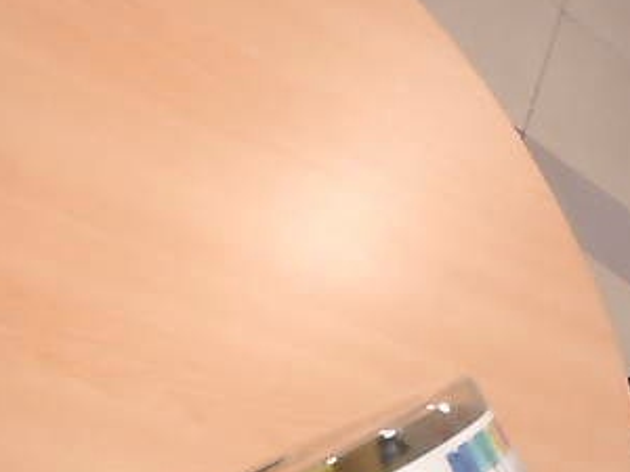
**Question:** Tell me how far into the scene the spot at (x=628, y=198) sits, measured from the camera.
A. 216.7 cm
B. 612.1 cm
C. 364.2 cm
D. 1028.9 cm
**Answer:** A

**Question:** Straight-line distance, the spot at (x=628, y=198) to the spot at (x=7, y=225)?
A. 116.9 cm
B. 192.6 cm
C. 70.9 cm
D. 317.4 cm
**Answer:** B

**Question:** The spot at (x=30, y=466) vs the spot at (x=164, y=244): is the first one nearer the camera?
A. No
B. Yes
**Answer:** B

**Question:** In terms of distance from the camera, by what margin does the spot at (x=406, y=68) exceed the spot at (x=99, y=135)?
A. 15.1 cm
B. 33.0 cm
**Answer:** A

